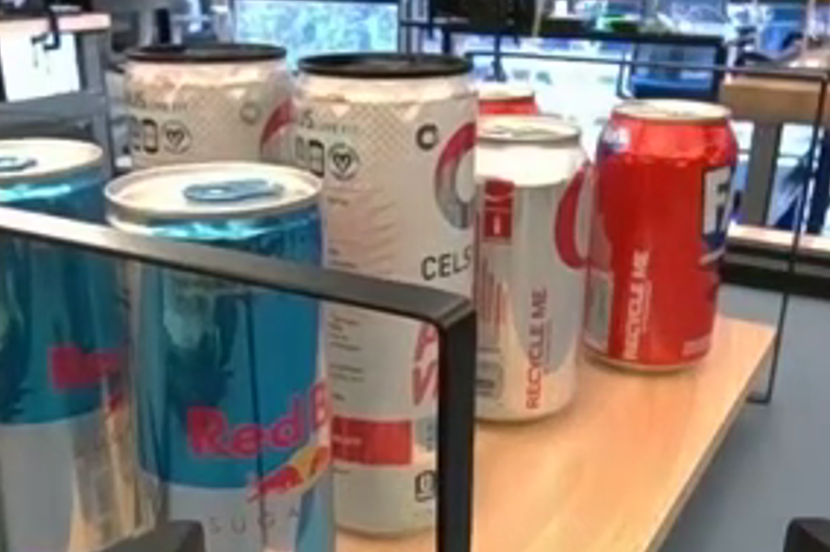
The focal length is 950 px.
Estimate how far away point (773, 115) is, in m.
2.46
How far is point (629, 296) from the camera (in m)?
0.45
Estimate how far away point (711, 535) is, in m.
0.42
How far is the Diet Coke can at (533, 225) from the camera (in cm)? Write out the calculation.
Actual size ≈ 12.6 cm
Opposite edges: (533, 118), (533, 419)
Size in the image = 419 - 118 = 301 px
Distance = focal length · actual size / size in the image = 950 · 12.6 / 301 = 39.8 cm
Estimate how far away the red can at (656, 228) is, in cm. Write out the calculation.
Actual size ≈ 12.5 cm
Opposite edges: (636, 367), (675, 101)
Size in the image = √((675 - 636)² + (367 - 101)²) = 269 px
Distance = focal length · actual size / size in the image = 950 · 12.5 / 269 = 44.1 cm
